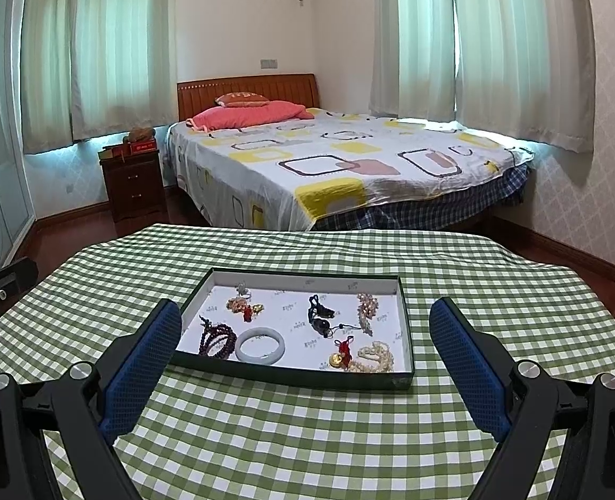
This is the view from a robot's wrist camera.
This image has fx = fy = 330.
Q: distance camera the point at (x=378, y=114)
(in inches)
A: Roughly 90.6 inches
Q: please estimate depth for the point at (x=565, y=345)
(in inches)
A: Roughly 14.8 inches
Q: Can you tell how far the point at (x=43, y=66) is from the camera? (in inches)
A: Roughly 61.5 inches
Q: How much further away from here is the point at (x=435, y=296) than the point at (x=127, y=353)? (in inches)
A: Roughly 17.6 inches
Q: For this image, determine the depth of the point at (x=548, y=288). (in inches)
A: Roughly 19.9 inches
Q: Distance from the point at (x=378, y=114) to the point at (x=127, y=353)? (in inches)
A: Roughly 99.6 inches
